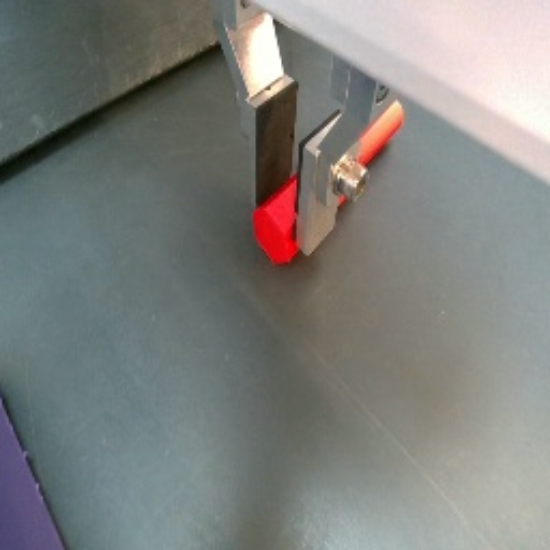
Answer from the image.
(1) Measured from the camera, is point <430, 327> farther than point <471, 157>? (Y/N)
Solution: N
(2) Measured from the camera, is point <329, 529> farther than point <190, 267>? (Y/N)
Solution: N
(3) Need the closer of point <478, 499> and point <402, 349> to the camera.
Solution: point <478, 499>
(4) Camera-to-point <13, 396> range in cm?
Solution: 12.2
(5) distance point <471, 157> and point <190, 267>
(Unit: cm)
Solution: 16.5
